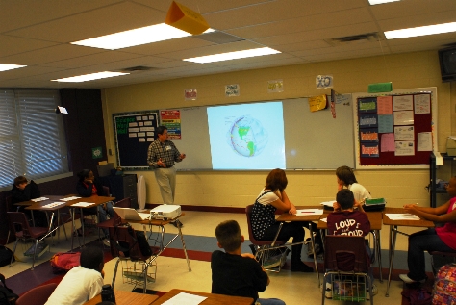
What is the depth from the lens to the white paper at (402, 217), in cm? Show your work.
Edges: (387, 217), (418, 217)
Physical size across the view ≈ 31.0 cm
Size in pixels = 418 - 387 = 31 px
Focal length ≈ 400 px
Distance from the camera = focal length × physical size / size in pixels = 400 × 31.0 / 31 = 400.0 cm
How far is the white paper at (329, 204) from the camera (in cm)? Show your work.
Edges: (320, 203), (336, 201)
Physical size across the view ≈ 17.5 cm
Size in pixels = √((336 - 320)² + (203 - 201)²) = 16 px
Distance from the camera = focal length × physical size / size in pixels = 400 × 17.5 / 16 = 437.5 cm
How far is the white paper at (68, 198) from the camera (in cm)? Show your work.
Edges: (60, 200), (80, 197)
Physical size across the view ≈ 32.3 cm
Size in pixels = √((80 - 60)² + (200 - 197)²) = 20 px
Distance from the camera = focal length × physical size / size in pixels = 400 × 32.3 / 20 = 646.0 cm
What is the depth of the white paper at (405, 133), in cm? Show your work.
Edges: (394, 133), (414, 133)
Physical size across the view ≈ 29.7 cm
Size in pixels = 414 - 394 = 20 px
Distance from the camera = focal length × physical size / size in pixels = 400 × 29.7 / 20 = 594.0 cm
